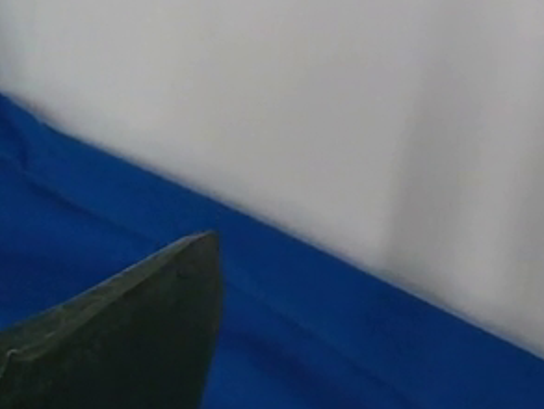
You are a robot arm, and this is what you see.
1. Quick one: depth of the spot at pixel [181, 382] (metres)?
0.137 m.
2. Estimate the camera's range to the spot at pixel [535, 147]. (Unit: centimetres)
25.5 cm.
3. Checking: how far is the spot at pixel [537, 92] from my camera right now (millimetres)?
258 mm.
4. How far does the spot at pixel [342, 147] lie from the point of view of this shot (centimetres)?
28.0 cm.
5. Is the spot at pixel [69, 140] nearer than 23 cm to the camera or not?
No.
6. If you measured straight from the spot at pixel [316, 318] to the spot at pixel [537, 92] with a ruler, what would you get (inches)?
4.2 in.
